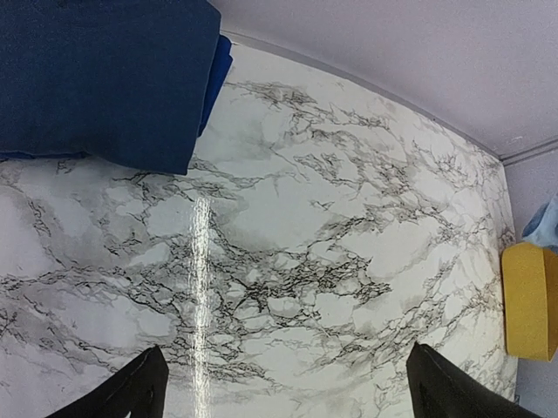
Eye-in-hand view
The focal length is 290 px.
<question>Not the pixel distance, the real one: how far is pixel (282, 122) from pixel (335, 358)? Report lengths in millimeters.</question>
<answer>293 millimeters</answer>
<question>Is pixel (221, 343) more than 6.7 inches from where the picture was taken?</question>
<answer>yep</answer>
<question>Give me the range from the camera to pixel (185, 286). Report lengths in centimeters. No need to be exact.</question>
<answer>26 centimeters</answer>
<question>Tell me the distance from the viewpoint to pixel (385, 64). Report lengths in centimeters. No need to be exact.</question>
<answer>42 centimeters</answer>
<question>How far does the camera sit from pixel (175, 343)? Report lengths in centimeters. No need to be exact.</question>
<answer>25 centimeters</answer>
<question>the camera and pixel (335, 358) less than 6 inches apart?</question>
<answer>nope</answer>
